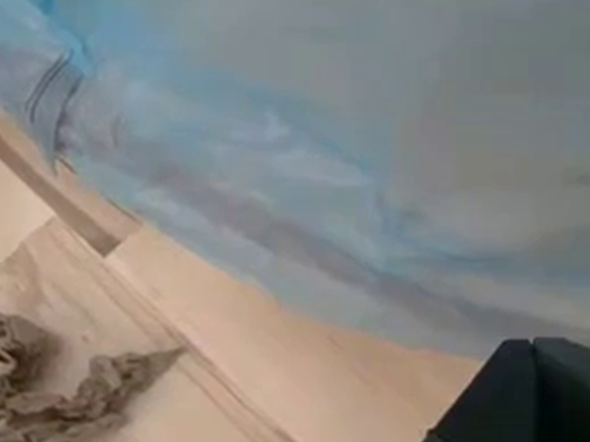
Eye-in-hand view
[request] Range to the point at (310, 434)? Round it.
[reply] Approximately 0.32 meters.
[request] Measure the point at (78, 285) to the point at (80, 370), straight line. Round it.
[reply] Straight line: 0.04 meters.
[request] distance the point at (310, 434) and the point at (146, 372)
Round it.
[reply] I'd say 0.08 meters.
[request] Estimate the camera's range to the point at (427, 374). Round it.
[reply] Around 0.32 meters.
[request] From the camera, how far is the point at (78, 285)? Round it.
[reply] I'd say 0.35 meters.
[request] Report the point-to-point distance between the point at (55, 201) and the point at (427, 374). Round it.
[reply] Straight line: 0.18 meters.
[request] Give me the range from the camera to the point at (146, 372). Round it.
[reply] I'd say 0.34 meters.
